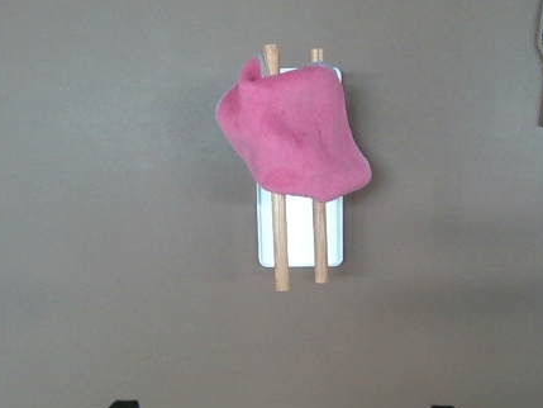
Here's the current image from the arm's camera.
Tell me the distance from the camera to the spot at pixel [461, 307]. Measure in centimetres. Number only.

60.0

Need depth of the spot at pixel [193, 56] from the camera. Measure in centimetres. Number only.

61.8

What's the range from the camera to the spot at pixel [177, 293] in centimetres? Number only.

64.0

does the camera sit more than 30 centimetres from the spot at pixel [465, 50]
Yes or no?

yes

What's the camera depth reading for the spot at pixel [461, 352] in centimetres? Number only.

60.3

